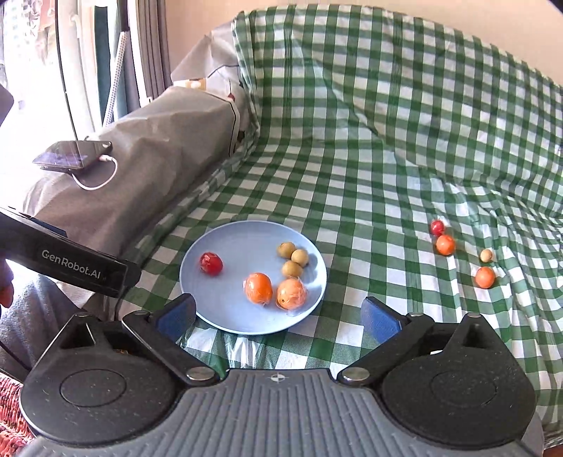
Is it the case that pixel (101,110) is closer to the camera than pixel (146,254)? Return a boolean. Answer: false
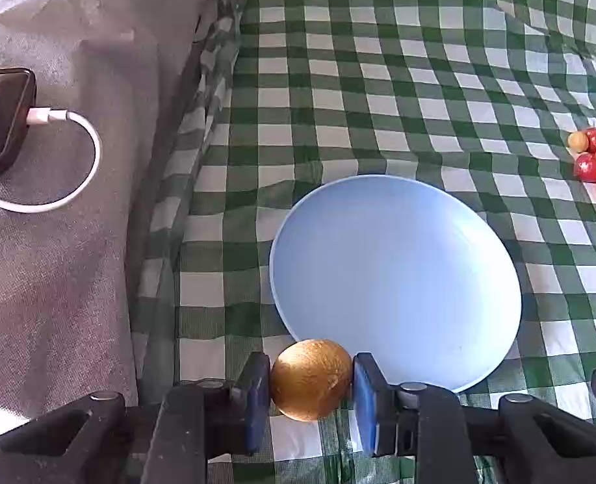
Is it the case that pixel (285,316) is closer to the camera than pixel (161,141)? Return a boolean. Answer: true
